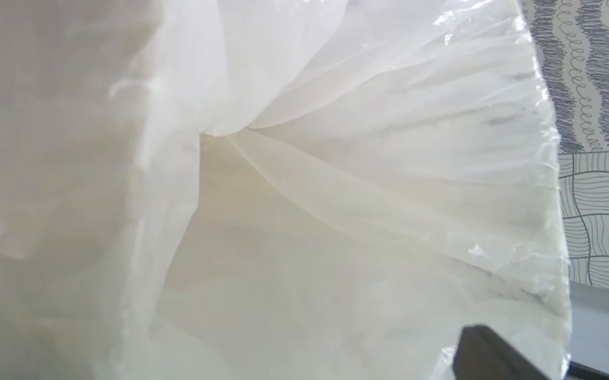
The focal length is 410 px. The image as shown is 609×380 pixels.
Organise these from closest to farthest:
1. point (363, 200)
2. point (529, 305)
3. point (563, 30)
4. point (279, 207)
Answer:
1. point (529, 305)
2. point (363, 200)
3. point (279, 207)
4. point (563, 30)

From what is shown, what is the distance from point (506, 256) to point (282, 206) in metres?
0.132

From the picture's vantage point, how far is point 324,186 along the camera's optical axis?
0.865 ft

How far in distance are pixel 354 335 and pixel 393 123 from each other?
113mm

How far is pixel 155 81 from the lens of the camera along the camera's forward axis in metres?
0.062

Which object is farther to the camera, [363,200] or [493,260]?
[363,200]

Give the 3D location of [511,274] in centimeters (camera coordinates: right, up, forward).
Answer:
(9.9, -3.6, 22.1)

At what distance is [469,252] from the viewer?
0.226 metres

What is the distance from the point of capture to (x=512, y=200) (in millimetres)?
222

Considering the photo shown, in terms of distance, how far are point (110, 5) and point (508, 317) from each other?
21.0cm

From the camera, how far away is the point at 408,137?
25.1 centimetres

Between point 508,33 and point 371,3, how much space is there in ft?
0.215

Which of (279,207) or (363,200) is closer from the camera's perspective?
(363,200)

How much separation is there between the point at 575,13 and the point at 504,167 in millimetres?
542

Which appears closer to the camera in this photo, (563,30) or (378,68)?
(378,68)

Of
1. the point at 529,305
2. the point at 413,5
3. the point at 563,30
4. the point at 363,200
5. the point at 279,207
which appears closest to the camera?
the point at 413,5

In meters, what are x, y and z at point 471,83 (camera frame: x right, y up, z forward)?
(0.086, 0.053, 0.219)

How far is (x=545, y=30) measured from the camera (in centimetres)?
64.7

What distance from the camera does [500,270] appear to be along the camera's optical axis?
0.729ft

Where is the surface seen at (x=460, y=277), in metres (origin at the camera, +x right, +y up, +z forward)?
(0.078, -0.040, 0.229)

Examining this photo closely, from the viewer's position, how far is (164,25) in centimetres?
6.2

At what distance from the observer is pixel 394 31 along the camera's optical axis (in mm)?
203
